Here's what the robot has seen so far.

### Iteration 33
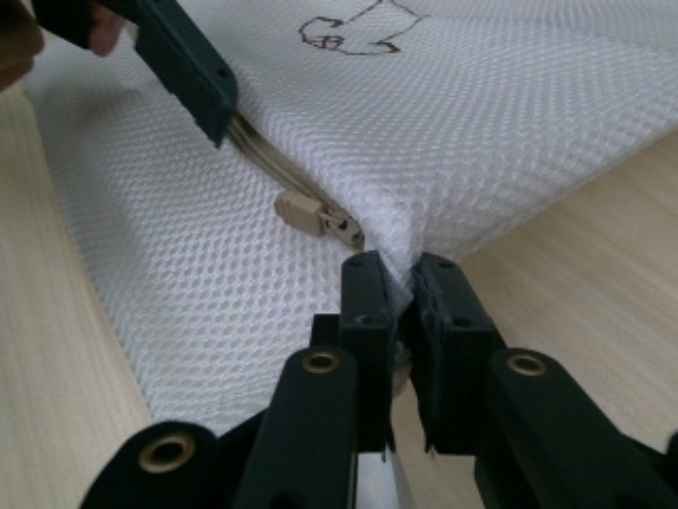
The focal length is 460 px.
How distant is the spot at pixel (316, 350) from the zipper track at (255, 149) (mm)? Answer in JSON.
{"result_mm": 98}
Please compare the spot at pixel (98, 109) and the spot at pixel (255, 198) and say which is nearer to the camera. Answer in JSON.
{"result": "spot at pixel (255, 198)"}
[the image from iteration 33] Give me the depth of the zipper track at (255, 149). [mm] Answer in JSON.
{"result_mm": 153}

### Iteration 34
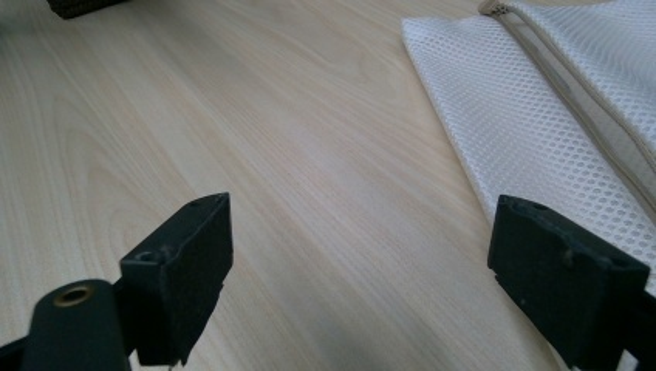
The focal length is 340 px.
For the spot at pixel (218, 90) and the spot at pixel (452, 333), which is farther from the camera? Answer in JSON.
{"result": "spot at pixel (218, 90)"}
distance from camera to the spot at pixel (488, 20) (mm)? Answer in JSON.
{"result_mm": 225}

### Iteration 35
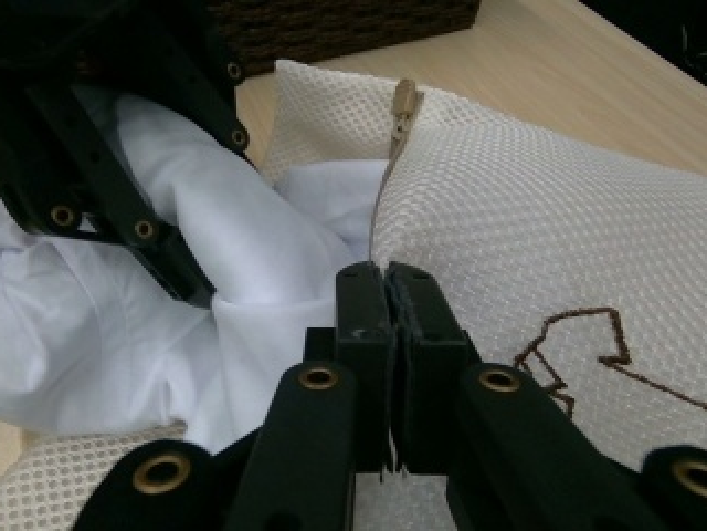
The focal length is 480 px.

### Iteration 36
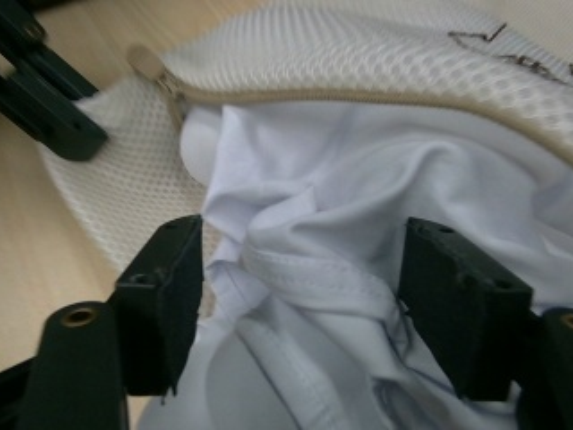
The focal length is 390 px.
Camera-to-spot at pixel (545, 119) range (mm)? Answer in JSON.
{"result_mm": 83}
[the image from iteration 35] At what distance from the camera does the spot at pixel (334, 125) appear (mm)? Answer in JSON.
{"result_mm": 211}
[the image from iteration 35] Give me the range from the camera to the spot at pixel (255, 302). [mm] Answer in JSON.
{"result_mm": 105}

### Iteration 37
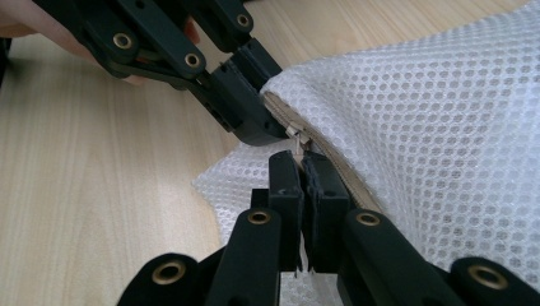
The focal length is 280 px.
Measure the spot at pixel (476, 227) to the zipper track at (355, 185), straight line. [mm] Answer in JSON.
{"result_mm": 44}

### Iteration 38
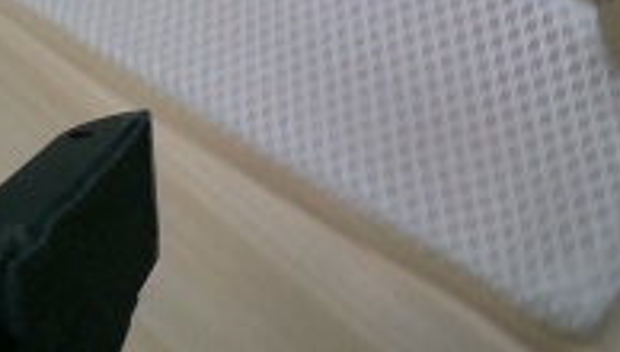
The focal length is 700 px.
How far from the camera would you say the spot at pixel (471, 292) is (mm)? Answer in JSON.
{"result_mm": 147}
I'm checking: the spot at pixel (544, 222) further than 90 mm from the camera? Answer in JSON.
{"result": true}
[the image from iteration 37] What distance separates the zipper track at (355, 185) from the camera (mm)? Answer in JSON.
{"result_mm": 90}
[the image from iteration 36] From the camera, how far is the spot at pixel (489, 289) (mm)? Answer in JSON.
{"result_mm": 68}
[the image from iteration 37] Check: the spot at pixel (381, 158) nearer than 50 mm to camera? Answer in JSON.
{"result": false}
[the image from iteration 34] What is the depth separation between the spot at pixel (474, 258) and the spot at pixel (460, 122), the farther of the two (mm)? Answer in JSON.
{"result_mm": 34}
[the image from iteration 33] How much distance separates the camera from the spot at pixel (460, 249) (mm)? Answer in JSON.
{"result_mm": 106}
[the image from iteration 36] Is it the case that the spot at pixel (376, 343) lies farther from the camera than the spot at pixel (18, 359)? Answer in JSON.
{"result": false}
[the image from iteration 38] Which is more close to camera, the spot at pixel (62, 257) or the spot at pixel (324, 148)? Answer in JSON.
{"result": "spot at pixel (62, 257)"}
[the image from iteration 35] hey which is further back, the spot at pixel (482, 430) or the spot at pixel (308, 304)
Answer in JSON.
{"result": "spot at pixel (308, 304)"}
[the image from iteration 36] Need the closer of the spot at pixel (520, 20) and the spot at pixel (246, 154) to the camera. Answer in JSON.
{"result": "spot at pixel (246, 154)"}
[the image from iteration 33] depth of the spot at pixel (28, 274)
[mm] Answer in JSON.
{"result_mm": 198}
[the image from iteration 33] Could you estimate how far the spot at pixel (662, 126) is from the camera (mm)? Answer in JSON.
{"result_mm": 131}
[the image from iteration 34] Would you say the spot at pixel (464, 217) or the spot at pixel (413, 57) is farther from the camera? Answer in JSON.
{"result": "spot at pixel (413, 57)"}
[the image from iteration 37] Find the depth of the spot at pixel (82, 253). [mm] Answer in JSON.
{"result_mm": 140}
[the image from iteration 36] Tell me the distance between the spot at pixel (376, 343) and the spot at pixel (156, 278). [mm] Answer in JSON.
{"result_mm": 61}
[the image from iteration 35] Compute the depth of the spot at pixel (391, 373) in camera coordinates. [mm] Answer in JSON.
{"result_mm": 79}
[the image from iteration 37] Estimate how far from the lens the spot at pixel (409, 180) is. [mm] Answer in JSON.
{"result_mm": 101}
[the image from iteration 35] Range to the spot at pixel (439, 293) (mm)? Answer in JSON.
{"result_mm": 93}
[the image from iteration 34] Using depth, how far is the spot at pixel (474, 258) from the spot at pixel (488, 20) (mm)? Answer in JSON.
{"result_mm": 172}
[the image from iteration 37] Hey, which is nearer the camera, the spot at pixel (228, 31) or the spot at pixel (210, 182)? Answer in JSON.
{"result": "spot at pixel (228, 31)"}
